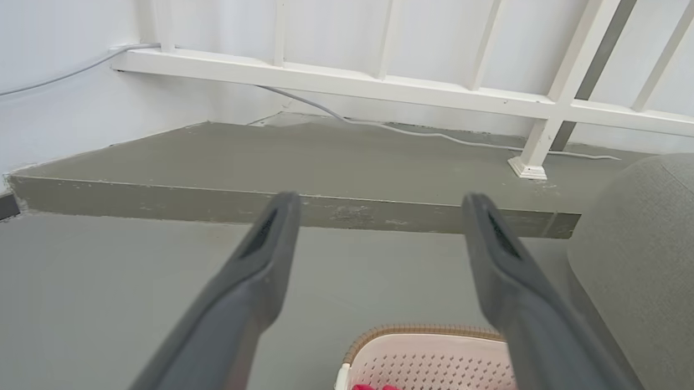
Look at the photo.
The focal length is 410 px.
(1) Along the viewing direction, how far away is the spot at x=70, y=193 in cm? Tell me briefly.
Solution: Maybe 71.2 cm.
(2) So how far is the spot at x=293, y=305 from the spot at x=526, y=37 in cm? Answer in a sentence.
Solution: I get 83.2 cm.
(3) Which is closer to the camera if you compare the spot at x=582, y=136 and the spot at x=552, y=325? Answer in a sentence.
Solution: That would be the spot at x=552, y=325.
